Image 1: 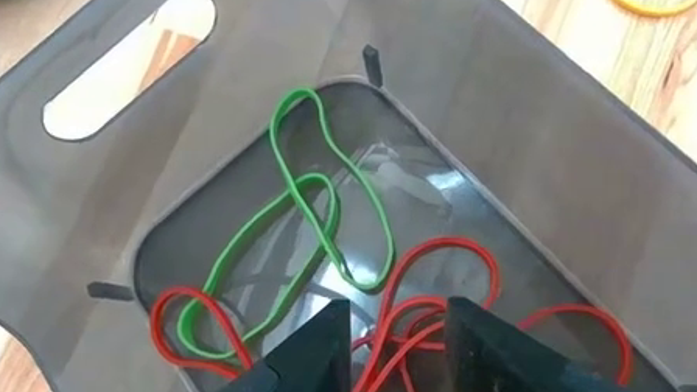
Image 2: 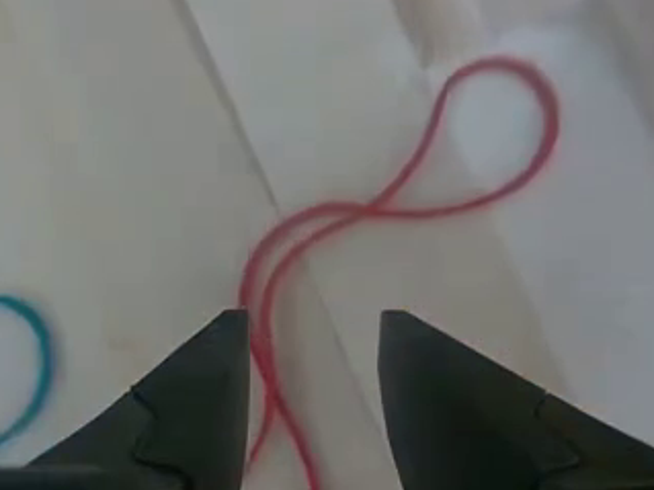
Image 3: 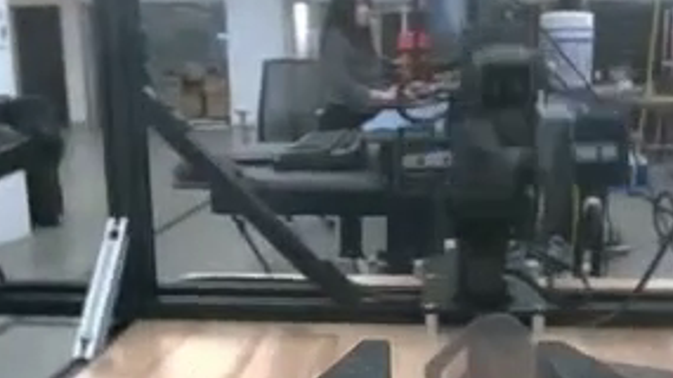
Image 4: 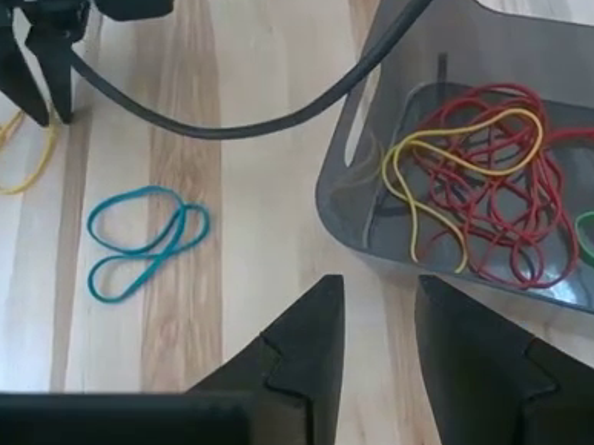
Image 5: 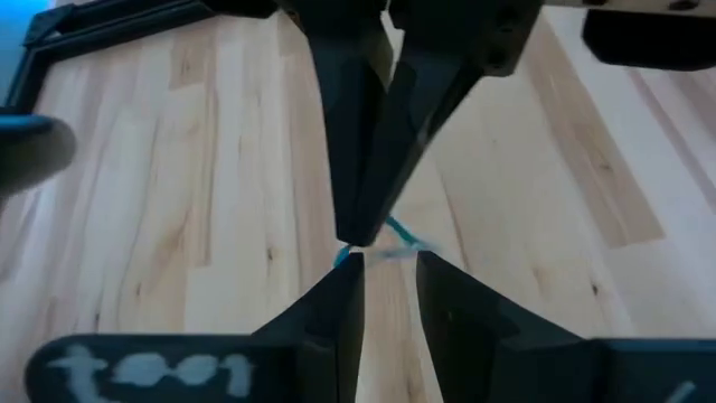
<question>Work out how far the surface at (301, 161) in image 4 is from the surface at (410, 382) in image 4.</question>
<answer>That's roughly 5.3 inches.</answer>
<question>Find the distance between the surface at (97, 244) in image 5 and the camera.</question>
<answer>13.1 inches or so.</answer>
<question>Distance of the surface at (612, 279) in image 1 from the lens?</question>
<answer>It's about 6.2 inches away.</answer>
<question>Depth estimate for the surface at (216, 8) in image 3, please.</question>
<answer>Depth: 158.1 inches.</answer>
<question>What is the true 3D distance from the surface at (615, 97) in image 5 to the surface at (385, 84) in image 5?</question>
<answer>Best guess: 10.6 inches.</answer>
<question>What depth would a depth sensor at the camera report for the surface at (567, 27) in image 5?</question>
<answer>The surface at (567, 27) in image 5 sits about 13.1 inches away.</answer>
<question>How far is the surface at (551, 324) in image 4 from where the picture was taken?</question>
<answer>That's 9.1 inches.</answer>
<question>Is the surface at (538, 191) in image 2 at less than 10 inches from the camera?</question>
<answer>yep</answer>
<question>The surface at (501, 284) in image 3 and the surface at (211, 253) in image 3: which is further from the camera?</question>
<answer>Looks like the surface at (211, 253) in image 3.</answer>
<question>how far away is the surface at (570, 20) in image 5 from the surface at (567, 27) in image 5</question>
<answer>Approximately 0.4 inches.</answer>
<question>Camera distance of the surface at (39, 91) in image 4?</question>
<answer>I'd say 13.0 inches.</answer>
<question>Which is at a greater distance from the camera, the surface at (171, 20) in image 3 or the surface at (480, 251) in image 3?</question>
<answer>The surface at (171, 20) in image 3 is deeper.</answer>
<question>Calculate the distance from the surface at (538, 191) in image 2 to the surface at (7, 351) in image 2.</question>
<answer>The distance is about 5.3 inches.</answer>
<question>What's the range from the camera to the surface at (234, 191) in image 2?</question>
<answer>It's roughly 6.3 inches from the lens.</answer>
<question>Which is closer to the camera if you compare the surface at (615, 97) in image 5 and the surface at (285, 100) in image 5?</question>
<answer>The surface at (615, 97) in image 5 is in front.</answer>
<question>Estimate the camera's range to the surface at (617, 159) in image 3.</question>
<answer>Depth: 24.2 inches.</answer>
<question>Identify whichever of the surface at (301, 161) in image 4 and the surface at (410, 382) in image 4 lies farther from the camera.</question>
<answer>The surface at (301, 161) in image 4 is farther.</answer>
